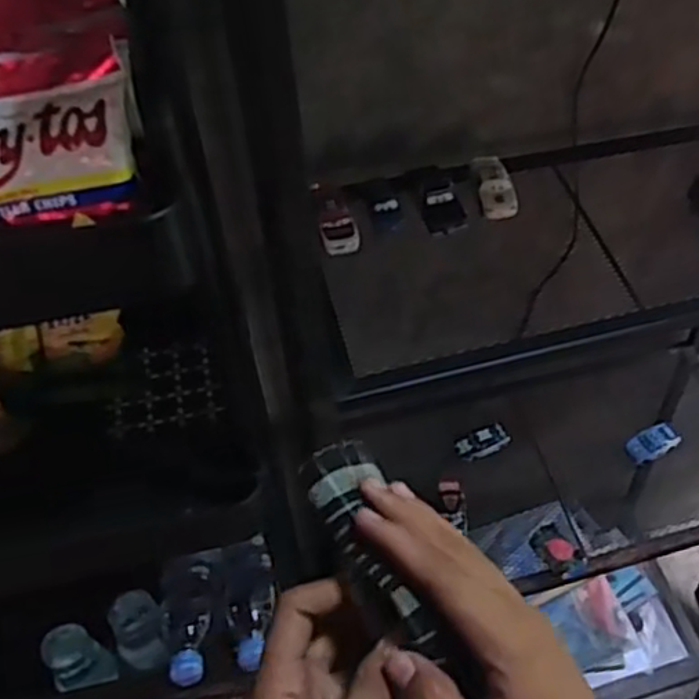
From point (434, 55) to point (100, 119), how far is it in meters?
0.38

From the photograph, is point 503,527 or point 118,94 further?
point 503,527

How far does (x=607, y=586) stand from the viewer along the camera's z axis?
1200 mm

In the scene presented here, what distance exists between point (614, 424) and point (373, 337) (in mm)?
505

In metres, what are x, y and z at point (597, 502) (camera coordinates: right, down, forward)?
(0.414, 0.255, 1.325)

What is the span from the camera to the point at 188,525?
0.99 metres

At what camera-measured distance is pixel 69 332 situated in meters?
0.77

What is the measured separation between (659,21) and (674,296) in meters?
0.36

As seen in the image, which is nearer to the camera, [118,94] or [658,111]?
[118,94]

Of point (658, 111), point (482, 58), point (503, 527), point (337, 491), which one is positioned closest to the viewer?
point (337, 491)

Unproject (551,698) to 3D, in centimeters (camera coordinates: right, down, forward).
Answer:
(8.4, 14.4, 33.0)

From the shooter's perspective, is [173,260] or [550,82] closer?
[173,260]

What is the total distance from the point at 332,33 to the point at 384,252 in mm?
295

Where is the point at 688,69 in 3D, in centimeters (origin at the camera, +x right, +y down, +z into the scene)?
(34.0, -28.0, 78.9)

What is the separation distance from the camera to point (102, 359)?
30.96 inches

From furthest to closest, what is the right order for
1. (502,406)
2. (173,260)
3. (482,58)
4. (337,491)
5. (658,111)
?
(502,406) > (658,111) > (482,58) > (173,260) > (337,491)

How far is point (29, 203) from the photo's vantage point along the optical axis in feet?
1.48

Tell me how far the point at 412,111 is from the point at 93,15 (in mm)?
354

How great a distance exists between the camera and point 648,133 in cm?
83.2

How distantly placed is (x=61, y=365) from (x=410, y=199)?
0.36 meters

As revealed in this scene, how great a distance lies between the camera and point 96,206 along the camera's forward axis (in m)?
0.46

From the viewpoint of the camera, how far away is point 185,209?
1.572ft

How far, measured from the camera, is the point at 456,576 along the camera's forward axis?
347mm
